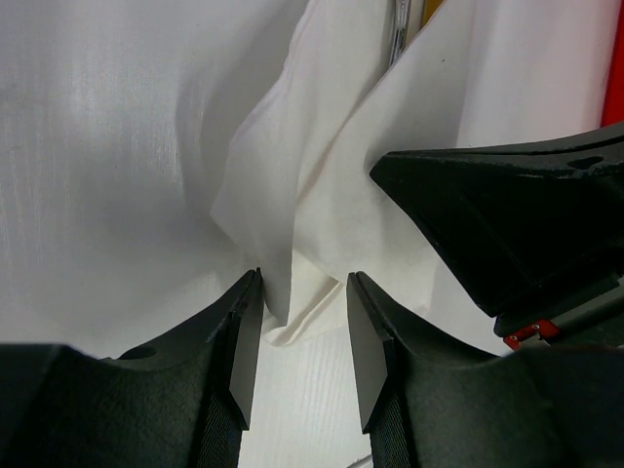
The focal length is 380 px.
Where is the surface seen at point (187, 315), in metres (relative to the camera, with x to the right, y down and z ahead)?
(-0.050, 0.032, 0.154)

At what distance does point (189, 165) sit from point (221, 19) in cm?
5.0

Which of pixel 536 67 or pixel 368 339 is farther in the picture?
pixel 536 67

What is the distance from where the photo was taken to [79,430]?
37 mm

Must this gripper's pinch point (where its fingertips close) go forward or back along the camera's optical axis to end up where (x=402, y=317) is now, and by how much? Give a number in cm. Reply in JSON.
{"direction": "back", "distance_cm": 5.2}

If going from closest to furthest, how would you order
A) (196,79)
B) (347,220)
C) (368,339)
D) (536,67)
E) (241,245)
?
(368,339) < (196,79) < (241,245) < (347,220) < (536,67)

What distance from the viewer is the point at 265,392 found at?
0.635 ft

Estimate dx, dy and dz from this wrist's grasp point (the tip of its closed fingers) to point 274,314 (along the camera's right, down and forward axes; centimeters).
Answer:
(-1.2, 1.2, 0.0)

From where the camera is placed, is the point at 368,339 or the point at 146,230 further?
the point at 146,230

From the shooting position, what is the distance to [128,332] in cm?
14.1

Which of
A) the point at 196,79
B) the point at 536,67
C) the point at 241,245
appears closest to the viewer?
the point at 196,79

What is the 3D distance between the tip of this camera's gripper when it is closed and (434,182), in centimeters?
6.8

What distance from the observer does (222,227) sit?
0.150 metres

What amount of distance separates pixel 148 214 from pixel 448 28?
153 millimetres

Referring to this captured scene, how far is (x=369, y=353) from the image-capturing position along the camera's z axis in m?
0.100

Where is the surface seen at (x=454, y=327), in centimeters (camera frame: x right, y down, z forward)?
(10.9, 7.0, 29.3)

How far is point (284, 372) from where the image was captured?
197mm

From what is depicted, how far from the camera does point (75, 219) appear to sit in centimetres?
12.0

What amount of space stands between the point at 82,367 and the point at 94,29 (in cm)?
10.8

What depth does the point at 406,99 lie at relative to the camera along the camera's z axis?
0.591ft

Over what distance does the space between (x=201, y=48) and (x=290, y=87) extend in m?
0.035

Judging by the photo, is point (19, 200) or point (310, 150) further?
point (310, 150)

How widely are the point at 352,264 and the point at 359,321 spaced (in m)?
0.080

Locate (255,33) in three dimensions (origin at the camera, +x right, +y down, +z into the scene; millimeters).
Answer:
(-20, -72, 135)

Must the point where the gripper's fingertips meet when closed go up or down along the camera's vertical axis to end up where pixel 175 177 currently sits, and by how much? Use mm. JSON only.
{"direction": "up", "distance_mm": 39}

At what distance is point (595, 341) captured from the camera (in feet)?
0.410
